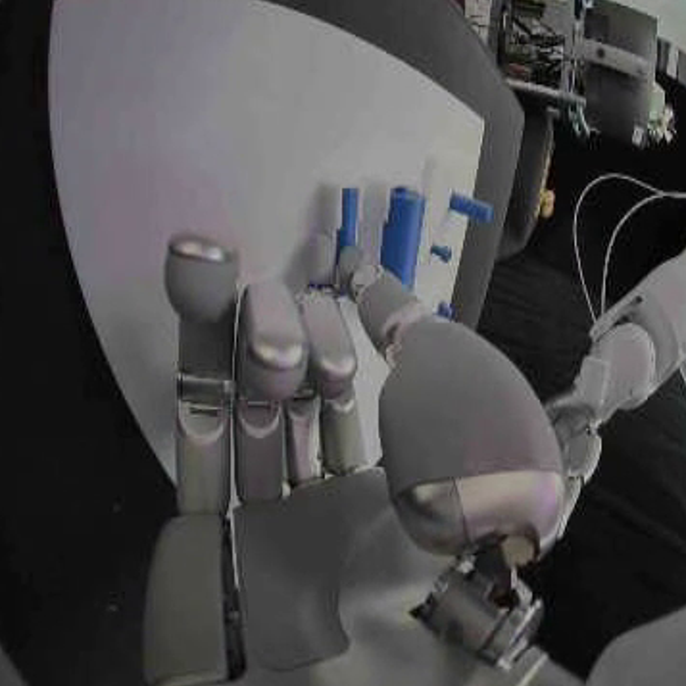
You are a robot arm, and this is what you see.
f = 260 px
Please identify which of the slim peg @ <348, 212> and the surface at <394, 145> is nearest the camera.
a) the slim peg @ <348, 212>
b) the surface at <394, 145>
a
From this vantage point, how far off is the surface at <335, 87>?
a) 10.4 cm
b) 22.4 cm
a
Distance from camera: which is greater, the surface at <540, 268> or the cylinder @ <402, 229>?
a) the surface at <540, 268>
b) the cylinder @ <402, 229>
a
Give me the depth of the surface at <344, 156>.
a) 6.4 cm
b) 12.7 cm
b
Which one's further back, the surface at <448, 72> or the surface at <548, 131>?
a) the surface at <448, 72>
b) the surface at <548, 131>
b
Please report the distance between the lens and the surface at <552, 350>.
a) 149.2 cm
b) 37.2 cm
c) 18.6 cm
d) 74.5 cm
a
From the slim peg @ <348, 212>, how far is the surface at <344, 156>?
a) 10.7 cm
b) 5.5 cm
c) 2.9 cm
c
